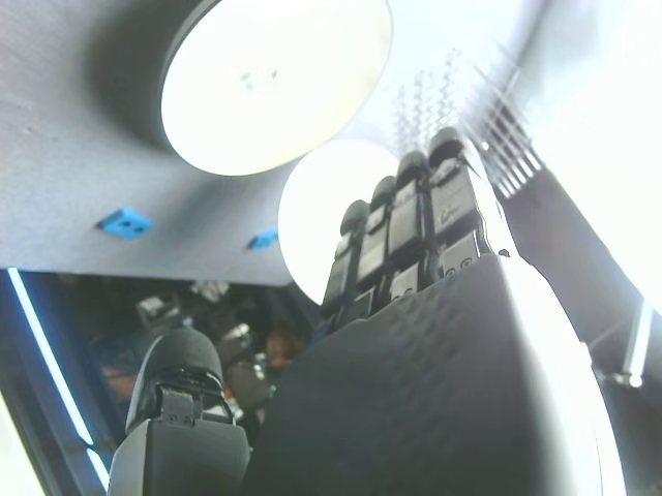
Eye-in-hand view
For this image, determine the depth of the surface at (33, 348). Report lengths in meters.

0.469m from the camera.

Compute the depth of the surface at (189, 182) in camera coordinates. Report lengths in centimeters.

About 32.6cm from the camera.

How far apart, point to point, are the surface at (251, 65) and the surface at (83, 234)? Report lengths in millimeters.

Roughly 213mm in a straight line.

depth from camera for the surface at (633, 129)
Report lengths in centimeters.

Depth: 45.2cm.

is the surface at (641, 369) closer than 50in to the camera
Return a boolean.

True

